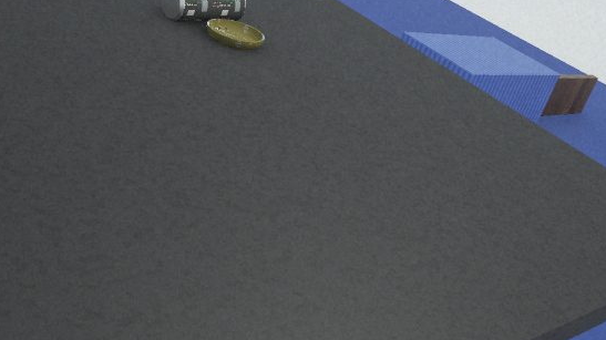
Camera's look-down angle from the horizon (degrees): 27°
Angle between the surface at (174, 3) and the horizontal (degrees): 90°
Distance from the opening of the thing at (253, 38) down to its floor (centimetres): 1.4cm
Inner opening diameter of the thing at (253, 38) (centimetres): 8.3cm
